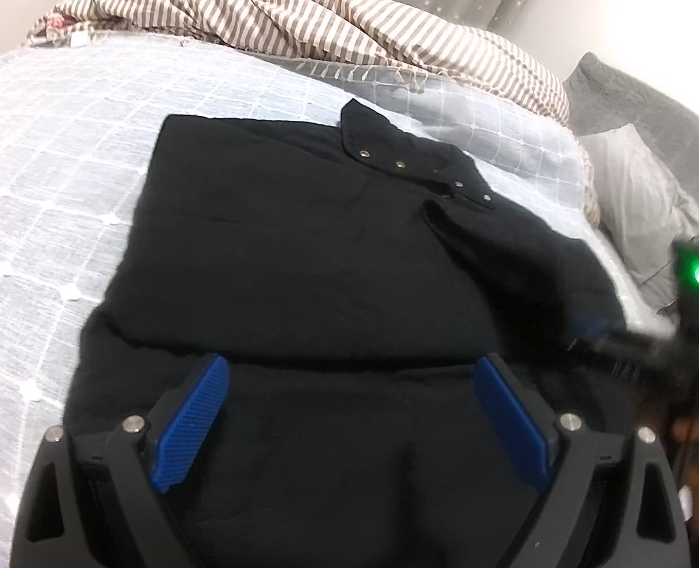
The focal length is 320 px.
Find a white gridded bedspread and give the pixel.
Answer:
[44, 179]

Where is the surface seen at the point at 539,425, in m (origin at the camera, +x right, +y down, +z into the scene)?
(0.051, 0.039, 0.068)

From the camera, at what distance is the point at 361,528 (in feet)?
0.36

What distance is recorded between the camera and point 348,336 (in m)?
0.17

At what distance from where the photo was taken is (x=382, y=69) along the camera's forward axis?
0.50 meters

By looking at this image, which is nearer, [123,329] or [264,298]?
[123,329]

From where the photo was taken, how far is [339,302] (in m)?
0.18

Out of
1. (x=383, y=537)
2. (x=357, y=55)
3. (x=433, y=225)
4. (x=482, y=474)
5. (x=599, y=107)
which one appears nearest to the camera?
(x=383, y=537)

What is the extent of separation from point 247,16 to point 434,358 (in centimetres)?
70.6

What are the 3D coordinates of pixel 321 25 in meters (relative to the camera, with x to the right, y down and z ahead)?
(-0.058, -0.510, 0.467)

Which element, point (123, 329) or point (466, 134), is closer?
point (123, 329)

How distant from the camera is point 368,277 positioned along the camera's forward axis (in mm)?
205

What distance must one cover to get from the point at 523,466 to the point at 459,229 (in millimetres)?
223

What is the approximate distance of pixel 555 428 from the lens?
6.6 centimetres

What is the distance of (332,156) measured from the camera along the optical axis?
300mm

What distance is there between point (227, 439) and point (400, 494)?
0.280 feet

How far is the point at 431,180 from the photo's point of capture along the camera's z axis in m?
0.34

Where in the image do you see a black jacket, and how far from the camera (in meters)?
(312,256), 0.198 meters

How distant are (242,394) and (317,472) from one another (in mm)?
50

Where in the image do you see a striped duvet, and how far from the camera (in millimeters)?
(312, 15), 463 millimeters
